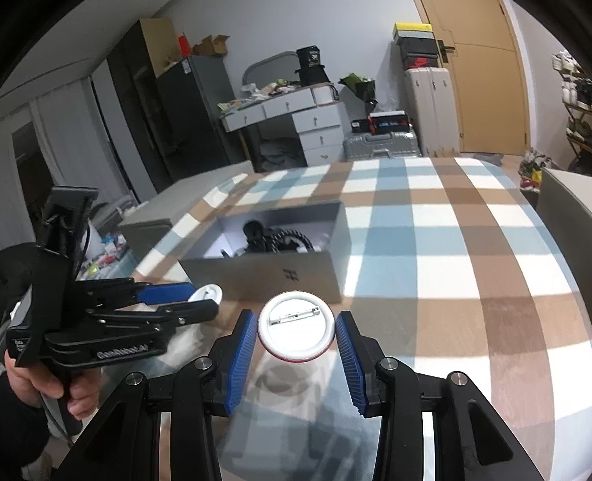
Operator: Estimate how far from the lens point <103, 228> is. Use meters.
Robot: 1.258
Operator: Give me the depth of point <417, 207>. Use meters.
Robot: 0.331
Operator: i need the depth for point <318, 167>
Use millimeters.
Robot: 627
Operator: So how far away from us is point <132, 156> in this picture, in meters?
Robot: 2.384
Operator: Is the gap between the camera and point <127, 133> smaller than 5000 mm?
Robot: yep
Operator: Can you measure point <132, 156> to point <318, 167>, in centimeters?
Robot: 288.6
